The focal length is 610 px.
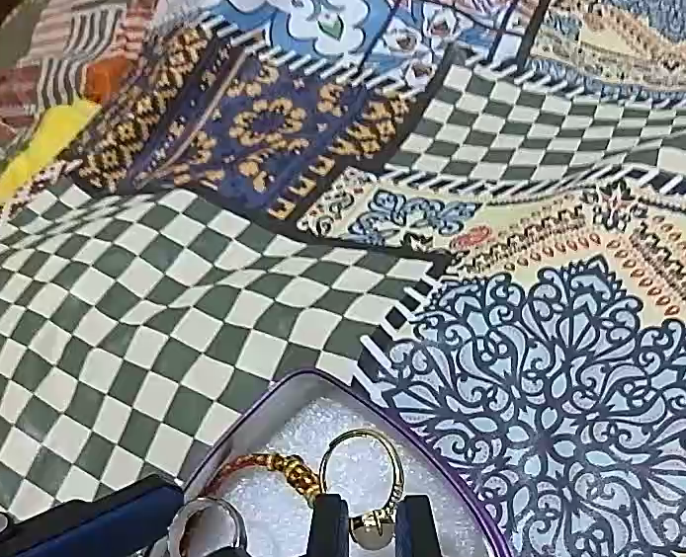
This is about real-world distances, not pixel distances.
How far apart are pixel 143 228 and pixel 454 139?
159 millimetres

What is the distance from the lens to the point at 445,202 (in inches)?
10.49

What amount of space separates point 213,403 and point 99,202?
161 mm

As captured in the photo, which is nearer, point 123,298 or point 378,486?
point 378,486

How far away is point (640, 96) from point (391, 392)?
0.785ft

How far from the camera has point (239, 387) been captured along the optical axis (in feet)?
0.67

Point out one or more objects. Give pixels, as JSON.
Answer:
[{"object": "gold ring", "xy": [359, 468]}]

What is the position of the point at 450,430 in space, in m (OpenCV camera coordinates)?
(0.032, 0.044, 0.174)

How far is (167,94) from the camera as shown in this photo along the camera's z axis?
0.33m

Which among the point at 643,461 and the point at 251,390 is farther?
the point at 251,390

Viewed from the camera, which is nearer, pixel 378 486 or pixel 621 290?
pixel 378 486

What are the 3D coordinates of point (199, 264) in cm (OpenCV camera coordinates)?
(-6.0, -0.7, 25.3)

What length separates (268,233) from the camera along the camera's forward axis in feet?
0.87

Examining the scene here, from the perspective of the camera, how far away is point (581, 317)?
0.611 feet

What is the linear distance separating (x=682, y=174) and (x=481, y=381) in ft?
0.42

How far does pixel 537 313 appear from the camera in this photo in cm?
18.8

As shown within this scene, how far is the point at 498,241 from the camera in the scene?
22.1 cm

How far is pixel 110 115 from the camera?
0.40 meters
